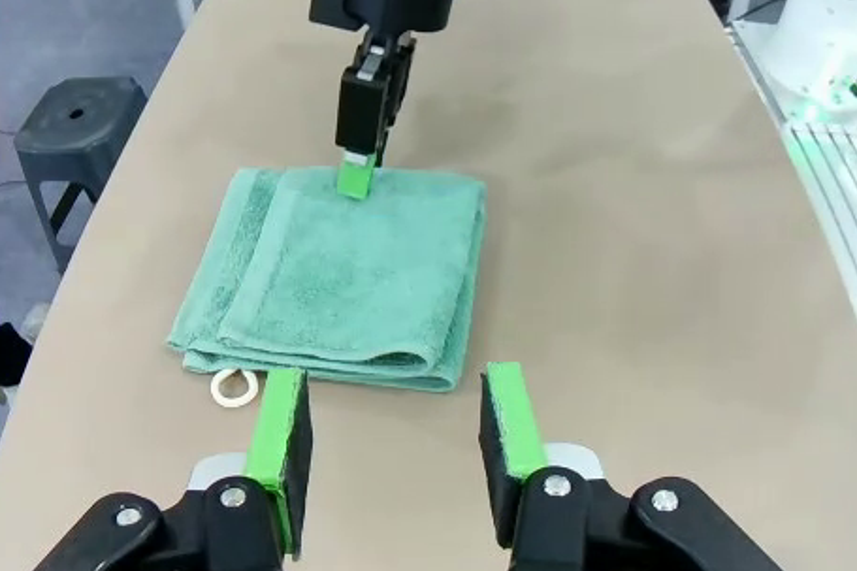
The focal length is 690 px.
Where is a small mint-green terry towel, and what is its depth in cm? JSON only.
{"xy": [319, 281], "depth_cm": 47.2}
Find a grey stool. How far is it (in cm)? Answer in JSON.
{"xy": [72, 136], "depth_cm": 133.9}
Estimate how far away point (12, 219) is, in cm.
178.7
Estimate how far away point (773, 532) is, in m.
0.329
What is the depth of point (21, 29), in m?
2.542
